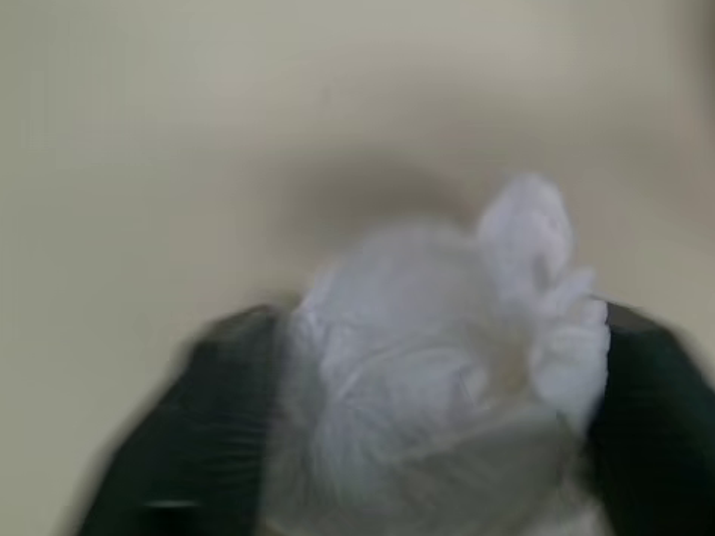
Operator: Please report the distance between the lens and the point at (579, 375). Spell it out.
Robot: seven centimetres
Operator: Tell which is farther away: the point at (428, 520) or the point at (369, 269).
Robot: the point at (369, 269)
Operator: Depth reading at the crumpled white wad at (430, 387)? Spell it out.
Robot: eight centimetres
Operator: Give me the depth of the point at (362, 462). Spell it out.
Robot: eight centimetres
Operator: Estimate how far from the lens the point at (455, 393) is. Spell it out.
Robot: eight centimetres
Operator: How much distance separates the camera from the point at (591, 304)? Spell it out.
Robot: eight centimetres
